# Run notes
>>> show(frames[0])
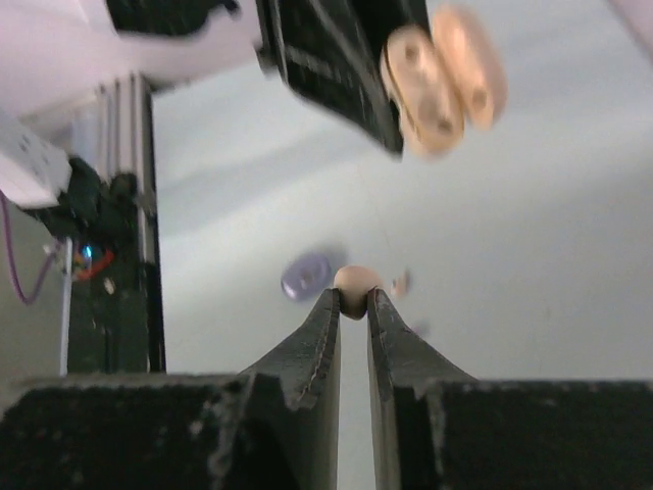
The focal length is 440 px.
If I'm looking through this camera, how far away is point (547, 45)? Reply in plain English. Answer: The distance between the lens and point (547, 45) is 59.4 cm.
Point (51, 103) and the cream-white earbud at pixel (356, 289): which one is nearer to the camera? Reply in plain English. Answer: In the comparison between point (51, 103) and the cream-white earbud at pixel (356, 289), the closer to the camera is the cream-white earbud at pixel (356, 289).
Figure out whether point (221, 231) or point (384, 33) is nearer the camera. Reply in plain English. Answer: Of point (384, 33) and point (221, 231), the camera is closer to point (384, 33).
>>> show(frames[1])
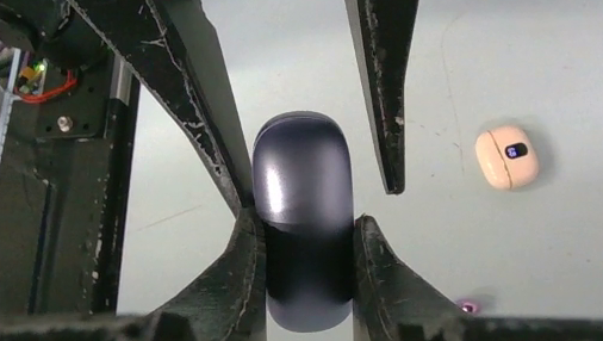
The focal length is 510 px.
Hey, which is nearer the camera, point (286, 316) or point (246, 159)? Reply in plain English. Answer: Measured from the camera, the closer of point (286, 316) and point (246, 159) is point (286, 316).
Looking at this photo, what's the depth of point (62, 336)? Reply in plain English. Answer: Seen from the camera, point (62, 336) lies at a depth of 3.4 cm.
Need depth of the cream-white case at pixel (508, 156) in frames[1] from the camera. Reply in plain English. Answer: The camera sees the cream-white case at pixel (508, 156) in frames[1] at a depth of 41.9 cm.
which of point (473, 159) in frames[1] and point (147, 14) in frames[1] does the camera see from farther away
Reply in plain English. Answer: For point (473, 159) in frames[1] versus point (147, 14) in frames[1], the deeper object is point (473, 159) in frames[1].
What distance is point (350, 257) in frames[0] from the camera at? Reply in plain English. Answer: The camera is separated from point (350, 257) in frames[0] by 55.1 cm.
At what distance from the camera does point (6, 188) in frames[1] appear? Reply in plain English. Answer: Point (6, 188) in frames[1] appears at a camera distance of 51.0 cm.
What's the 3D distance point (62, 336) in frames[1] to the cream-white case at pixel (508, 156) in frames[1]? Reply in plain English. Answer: distance from point (62, 336) in frames[1] to the cream-white case at pixel (508, 156) in frames[1] is roughly 42.9 cm
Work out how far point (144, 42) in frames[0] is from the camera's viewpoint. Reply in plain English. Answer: The image puts point (144, 42) in frames[0] at a depth of 74.6 cm.
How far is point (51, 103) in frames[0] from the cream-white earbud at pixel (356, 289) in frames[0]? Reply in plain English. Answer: The straight-line distance between point (51, 103) in frames[0] and the cream-white earbud at pixel (356, 289) in frames[0] is 90.0 cm.
